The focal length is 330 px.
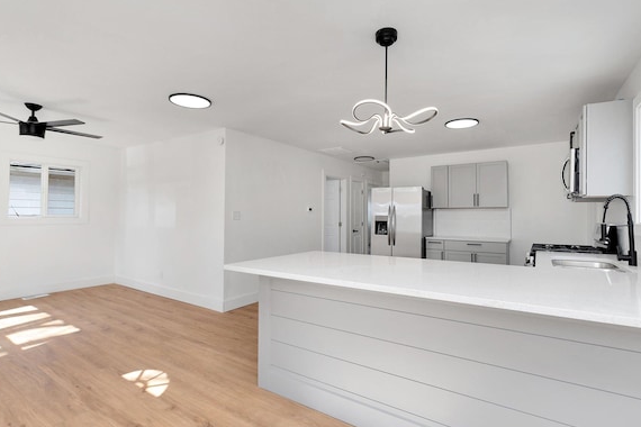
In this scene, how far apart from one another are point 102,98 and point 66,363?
2414 mm

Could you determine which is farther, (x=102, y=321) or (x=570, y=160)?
(x=102, y=321)

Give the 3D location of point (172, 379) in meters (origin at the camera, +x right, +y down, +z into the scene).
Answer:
(-1.11, 1.25, 2.46)

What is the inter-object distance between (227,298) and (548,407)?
3.58 meters

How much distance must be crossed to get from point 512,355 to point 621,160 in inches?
74.3

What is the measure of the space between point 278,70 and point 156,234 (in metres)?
3.68

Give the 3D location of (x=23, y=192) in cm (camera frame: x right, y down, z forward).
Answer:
(-437, -30, 487)

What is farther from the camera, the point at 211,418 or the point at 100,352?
the point at 100,352

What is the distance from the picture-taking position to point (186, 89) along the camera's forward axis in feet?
9.62

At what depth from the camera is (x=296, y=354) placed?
2.17 meters

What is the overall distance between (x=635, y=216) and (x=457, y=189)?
10.2ft

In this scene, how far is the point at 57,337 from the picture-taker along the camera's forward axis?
3269mm

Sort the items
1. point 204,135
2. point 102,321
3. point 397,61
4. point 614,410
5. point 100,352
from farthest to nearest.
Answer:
point 204,135 → point 102,321 → point 100,352 → point 397,61 → point 614,410

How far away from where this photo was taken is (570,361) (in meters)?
1.35

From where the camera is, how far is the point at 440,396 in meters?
1.65

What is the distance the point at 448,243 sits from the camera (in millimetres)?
5130

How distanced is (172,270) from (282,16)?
4041 millimetres

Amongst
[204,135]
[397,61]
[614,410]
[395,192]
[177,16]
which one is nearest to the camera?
[614,410]

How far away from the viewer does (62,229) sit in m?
5.22

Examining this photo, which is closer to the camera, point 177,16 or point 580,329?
point 580,329

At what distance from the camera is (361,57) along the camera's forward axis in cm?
231

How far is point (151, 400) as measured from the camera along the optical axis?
7.13ft

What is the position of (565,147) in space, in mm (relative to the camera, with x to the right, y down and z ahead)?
(3567, -957, 4723)
